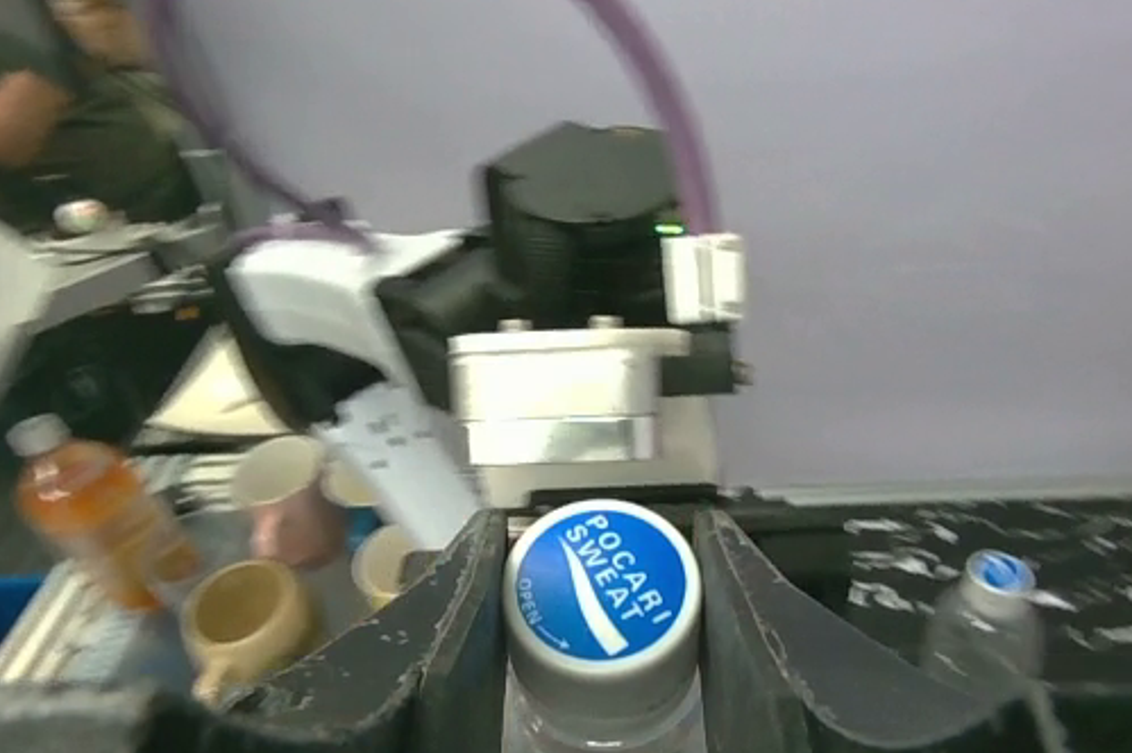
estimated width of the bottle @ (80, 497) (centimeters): 9.1
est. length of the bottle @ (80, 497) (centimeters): 18.5
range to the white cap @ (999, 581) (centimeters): 49.6
